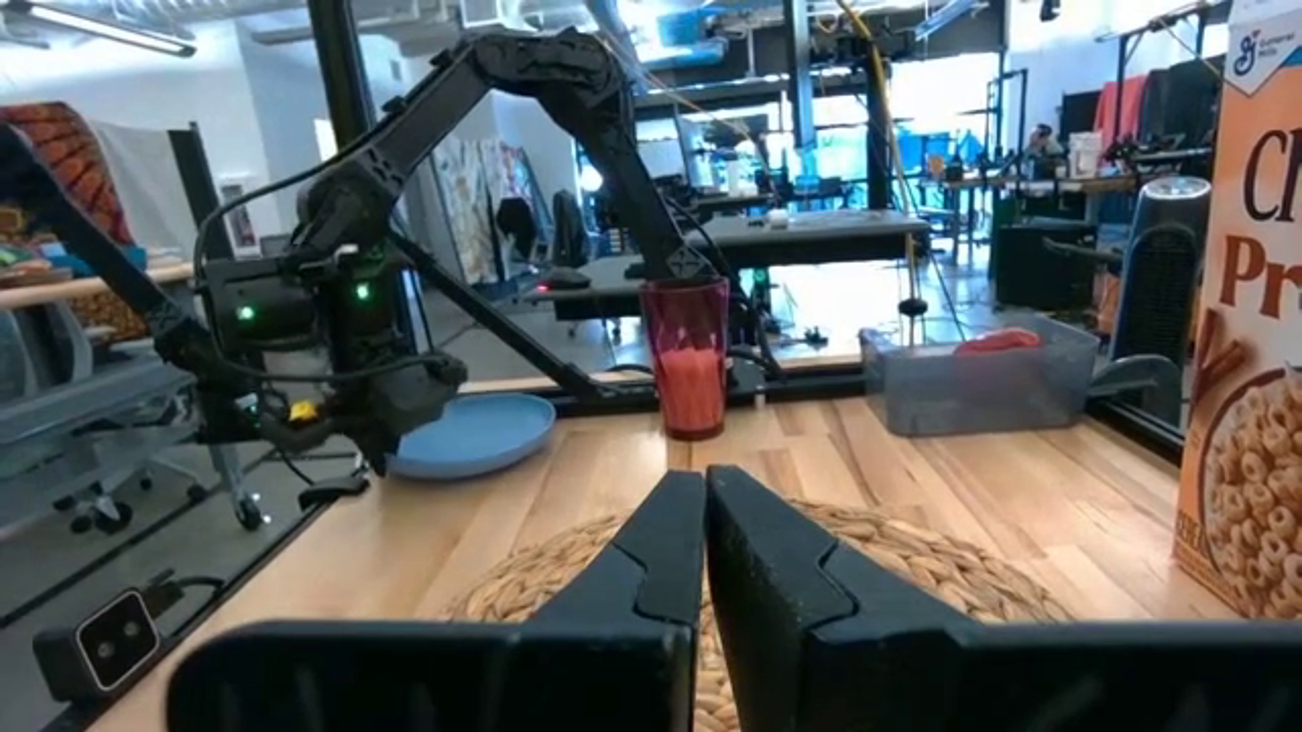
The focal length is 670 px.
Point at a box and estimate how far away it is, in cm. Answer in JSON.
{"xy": [1014, 389], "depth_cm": 60.1}
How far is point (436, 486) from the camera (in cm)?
62.5
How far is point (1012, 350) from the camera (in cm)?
59.3
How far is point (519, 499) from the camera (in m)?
0.583
